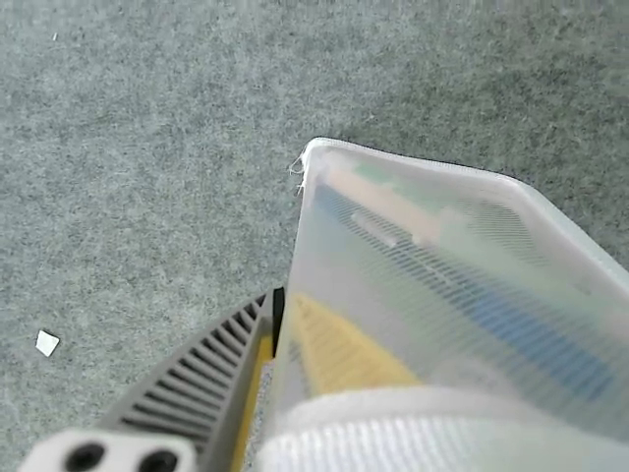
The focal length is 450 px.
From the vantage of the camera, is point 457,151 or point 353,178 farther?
point 457,151

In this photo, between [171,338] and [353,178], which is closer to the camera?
[353,178]

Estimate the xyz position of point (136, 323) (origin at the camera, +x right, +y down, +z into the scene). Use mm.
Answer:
(-96, 53, 256)

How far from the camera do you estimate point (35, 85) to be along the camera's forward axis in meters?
0.22

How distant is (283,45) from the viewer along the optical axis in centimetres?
21.6

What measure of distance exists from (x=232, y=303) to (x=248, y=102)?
4.26 inches

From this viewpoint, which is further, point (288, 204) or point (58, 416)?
point (58, 416)

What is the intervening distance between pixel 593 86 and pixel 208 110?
0.609 ft

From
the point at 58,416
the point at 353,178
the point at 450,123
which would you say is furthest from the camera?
the point at 58,416

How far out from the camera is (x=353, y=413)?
7.1 cm

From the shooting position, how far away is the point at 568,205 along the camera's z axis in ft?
0.75

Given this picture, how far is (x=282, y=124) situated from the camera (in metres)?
0.23

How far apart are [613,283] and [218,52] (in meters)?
0.20

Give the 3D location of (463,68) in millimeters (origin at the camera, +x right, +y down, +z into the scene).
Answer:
(78, -79, 220)

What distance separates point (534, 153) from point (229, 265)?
16.7 centimetres

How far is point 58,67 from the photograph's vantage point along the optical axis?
21.7cm

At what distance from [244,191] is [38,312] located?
14.2cm

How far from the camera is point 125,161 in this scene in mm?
229

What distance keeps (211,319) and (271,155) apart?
0.10m

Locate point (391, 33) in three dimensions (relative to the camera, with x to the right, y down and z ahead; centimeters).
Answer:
(4.3, -9.5, 21.8)

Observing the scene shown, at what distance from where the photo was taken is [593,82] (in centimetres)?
21.4

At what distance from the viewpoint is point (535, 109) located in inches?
8.65

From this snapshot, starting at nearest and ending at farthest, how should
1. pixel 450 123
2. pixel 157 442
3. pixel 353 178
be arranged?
pixel 157 442, pixel 353 178, pixel 450 123
